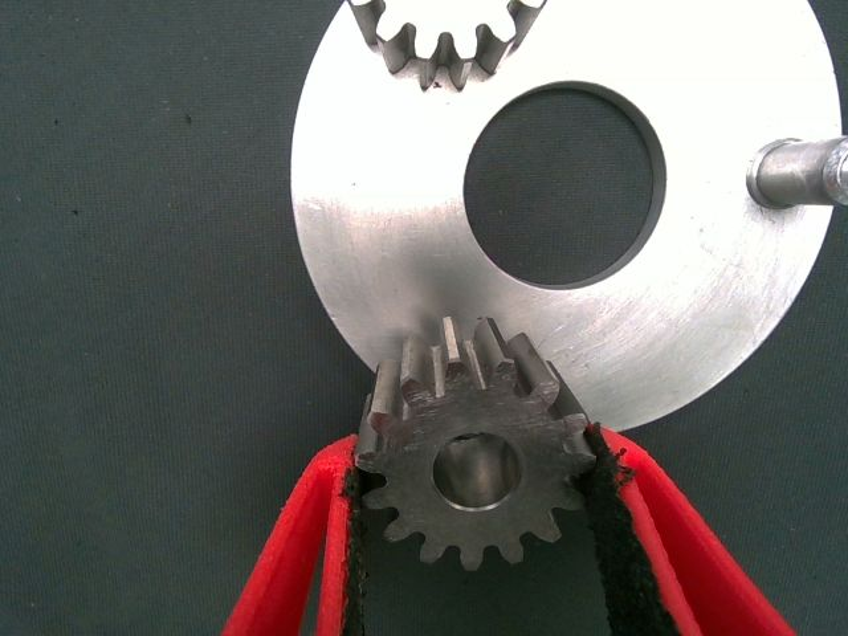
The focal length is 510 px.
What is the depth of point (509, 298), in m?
0.132
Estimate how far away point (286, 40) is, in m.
0.124
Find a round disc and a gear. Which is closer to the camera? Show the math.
Round disc: at (722, 78), depth ~ 11.9 cm
Gear: at (472, 429), depth ~ 8.4 cm
Comparison: 8.4 < 11.9
Answer: gear
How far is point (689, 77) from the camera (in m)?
0.120
